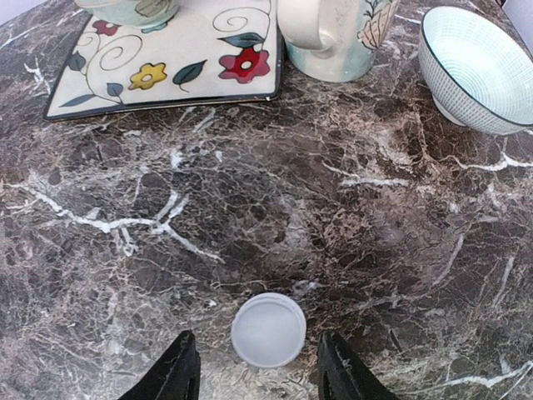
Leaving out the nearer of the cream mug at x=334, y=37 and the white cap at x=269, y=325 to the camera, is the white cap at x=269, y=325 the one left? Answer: No.
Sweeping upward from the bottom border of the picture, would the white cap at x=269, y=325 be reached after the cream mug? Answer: No.
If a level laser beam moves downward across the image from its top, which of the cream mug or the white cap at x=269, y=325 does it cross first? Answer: The cream mug.
